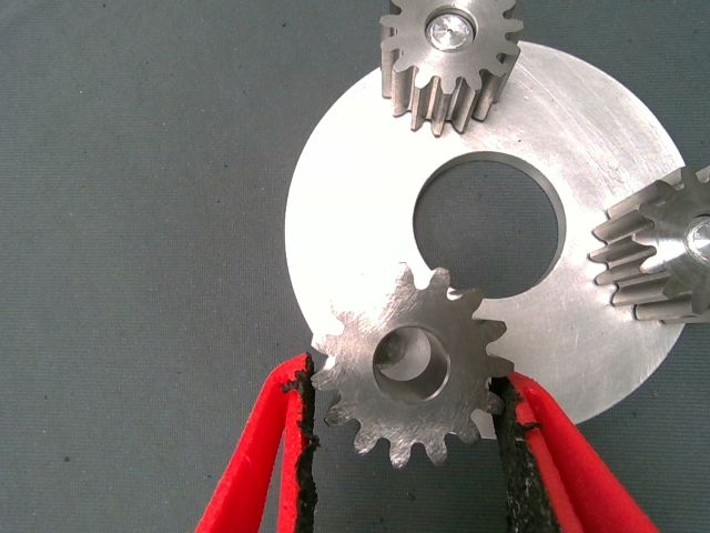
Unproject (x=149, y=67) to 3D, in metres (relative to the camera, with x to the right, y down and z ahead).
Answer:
(-0.082, -0.078, 0.163)

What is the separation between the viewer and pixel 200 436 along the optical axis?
14.1cm

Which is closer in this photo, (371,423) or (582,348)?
(371,423)

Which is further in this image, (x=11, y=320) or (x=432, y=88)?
(x=11, y=320)

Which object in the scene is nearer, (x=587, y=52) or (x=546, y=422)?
(x=546, y=422)

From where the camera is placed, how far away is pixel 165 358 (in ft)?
0.476

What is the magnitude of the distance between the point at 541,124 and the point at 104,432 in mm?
180

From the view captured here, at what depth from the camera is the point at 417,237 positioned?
0.484 ft

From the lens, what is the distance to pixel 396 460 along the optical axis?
85 millimetres

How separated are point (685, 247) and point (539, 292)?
4.0cm

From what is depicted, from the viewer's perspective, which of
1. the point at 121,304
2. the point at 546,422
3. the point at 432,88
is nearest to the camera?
the point at 546,422

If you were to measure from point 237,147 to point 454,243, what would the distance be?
0.085 metres

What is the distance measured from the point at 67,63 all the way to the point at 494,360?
7.43 inches

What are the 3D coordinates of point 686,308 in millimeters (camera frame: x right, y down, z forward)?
(84, 10, 110)

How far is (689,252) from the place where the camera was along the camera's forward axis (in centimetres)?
11.1

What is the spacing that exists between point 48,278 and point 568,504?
6.70 inches

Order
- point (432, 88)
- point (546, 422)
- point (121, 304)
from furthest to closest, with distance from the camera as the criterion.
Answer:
1. point (121, 304)
2. point (432, 88)
3. point (546, 422)

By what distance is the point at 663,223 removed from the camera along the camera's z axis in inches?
4.40

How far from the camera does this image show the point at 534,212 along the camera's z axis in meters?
0.148

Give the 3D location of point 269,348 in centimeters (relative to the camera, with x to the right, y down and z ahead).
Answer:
(-3.1, 2.6, 14.4)

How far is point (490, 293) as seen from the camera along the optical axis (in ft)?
0.470

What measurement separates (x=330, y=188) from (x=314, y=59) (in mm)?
54

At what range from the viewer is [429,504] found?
13.6 centimetres
